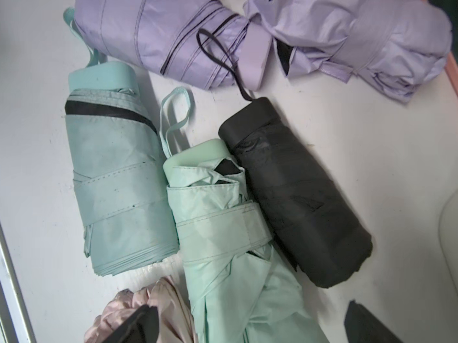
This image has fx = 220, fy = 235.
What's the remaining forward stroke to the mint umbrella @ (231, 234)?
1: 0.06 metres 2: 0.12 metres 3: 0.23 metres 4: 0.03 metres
1
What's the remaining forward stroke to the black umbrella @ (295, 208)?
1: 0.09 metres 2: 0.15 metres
1
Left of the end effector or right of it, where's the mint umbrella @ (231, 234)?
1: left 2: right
1
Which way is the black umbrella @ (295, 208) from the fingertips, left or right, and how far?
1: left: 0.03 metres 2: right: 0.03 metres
2
